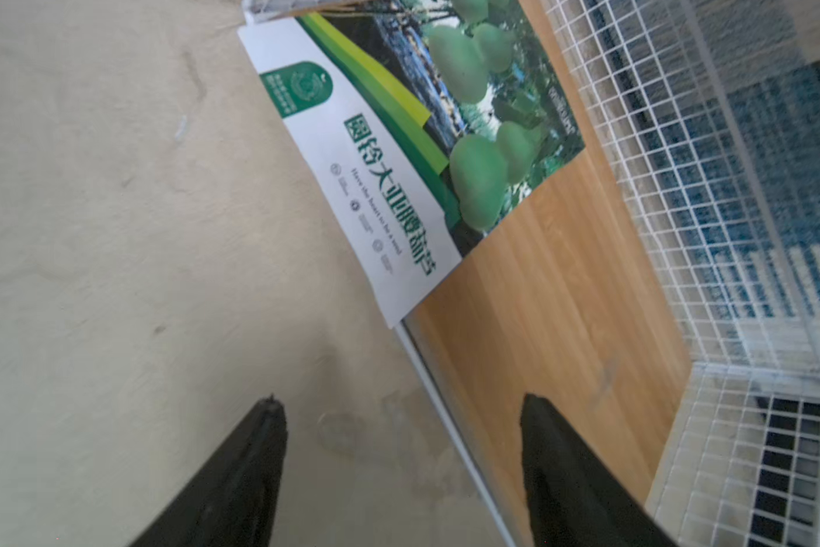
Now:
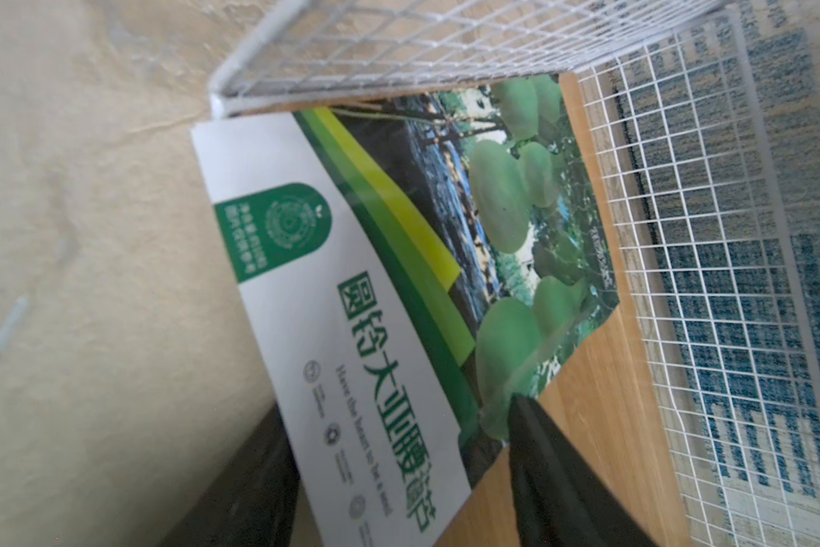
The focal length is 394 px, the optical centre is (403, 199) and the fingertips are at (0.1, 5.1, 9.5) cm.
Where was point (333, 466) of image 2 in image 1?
[359, 222]
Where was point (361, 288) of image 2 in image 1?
[360, 124]
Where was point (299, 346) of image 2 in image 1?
[325, 155]
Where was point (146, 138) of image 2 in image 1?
[227, 32]
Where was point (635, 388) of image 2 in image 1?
[611, 218]
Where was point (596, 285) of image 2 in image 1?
[556, 130]
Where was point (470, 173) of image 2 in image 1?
[430, 48]
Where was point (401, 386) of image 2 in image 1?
[397, 183]
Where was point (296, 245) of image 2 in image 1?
[312, 98]
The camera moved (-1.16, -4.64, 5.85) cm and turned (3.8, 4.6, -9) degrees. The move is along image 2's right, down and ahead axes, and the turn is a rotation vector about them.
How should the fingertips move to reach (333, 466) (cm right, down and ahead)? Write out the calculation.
In image 1: (359, 222)
Lens distortion: small
Corrected for the turn = (359, 222) rotated by (-3.8, -4.6, 9) degrees = (321, 239)
Disparity in y = 239 − 466 = -227 px
Pixels from centre = 239 − 199 = 40 px
Depth = (focal length × move down − pixels from centre × move ahead) / disparity = (394 × (-4.64) − 40 × 5.85) / (-227) = (-1828.16 − 234) / (-227) = -2062.16 / (-227) = 9.1 cm
Right of the camera ≈ -1.6 cm
Down from the camera ≈ 5.7 cm
From the fingertips = (right, down, depth) − fingertips = (-1.6, 5.7, 9.1) − (0.1, 5.1, 9.5) = (-1.7, 0.6, -0.4) cm
If I closed now, would that point be between the fingertips? yes
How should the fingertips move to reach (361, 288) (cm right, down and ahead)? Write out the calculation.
In image 1: (360, 124)
Lens distortion: small, but non-square pixels can throw off triangulation
Depth ≈ 10.0 cm
Right of the camera ≈ -1.1 cm
Down from the camera ≈ 2.1 cm
From the fingertips = (right, down, depth) − fingertips = (-1.1, 2.1, 10.0) − (0.1, 5.1, 9.5) = (-1.2, -3.0, 0.5) cm
If I closed now, would that point be between the fingertips? no
